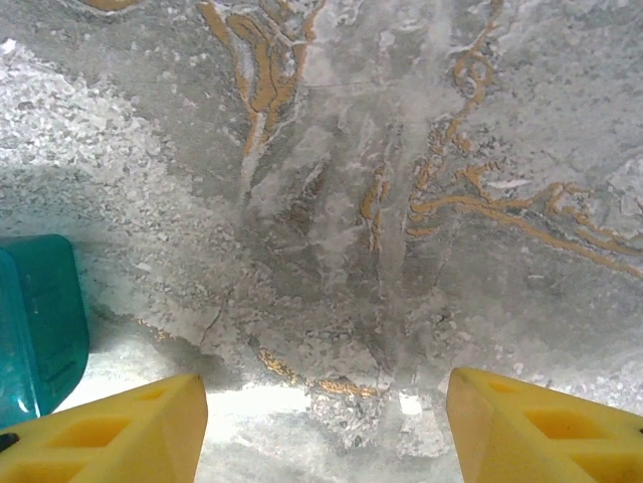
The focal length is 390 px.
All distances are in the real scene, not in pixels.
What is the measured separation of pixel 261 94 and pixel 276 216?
0.029 m

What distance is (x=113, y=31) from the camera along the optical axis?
0.293ft

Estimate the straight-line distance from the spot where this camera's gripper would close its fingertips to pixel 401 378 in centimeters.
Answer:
2.5

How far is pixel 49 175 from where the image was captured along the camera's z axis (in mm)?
94

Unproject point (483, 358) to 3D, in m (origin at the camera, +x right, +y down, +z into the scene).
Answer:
(0.044, 0.032, 0.107)

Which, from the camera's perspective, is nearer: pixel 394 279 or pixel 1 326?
pixel 1 326

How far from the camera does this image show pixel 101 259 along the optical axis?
0.098 meters

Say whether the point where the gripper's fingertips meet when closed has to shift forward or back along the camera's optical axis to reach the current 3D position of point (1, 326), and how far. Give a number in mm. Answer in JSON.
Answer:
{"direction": "back", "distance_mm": 17}

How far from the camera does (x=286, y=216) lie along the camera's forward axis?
3.86 inches

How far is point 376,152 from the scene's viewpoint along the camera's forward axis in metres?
0.096

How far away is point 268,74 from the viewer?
0.092m

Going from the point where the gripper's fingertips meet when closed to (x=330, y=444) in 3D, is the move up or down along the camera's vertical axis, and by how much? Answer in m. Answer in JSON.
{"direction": "down", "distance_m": 0.021}

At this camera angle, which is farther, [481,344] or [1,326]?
[481,344]

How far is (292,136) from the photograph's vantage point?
95 mm

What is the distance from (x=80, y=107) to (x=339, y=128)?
6.1cm

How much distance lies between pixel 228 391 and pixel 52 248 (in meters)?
0.056

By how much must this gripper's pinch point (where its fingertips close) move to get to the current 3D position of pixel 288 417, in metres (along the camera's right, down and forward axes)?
(-0.010, 0.013, 0.014)

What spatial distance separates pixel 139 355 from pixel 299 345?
4.3 centimetres

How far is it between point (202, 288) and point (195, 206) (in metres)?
0.021

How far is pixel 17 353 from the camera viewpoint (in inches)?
3.04

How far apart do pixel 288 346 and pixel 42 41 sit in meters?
0.093

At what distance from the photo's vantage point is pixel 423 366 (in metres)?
0.107

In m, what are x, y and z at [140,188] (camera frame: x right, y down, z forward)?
(-0.045, -0.013, 0.096)

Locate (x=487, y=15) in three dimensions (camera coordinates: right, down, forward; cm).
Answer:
(3.9, -5.3, 9.2)
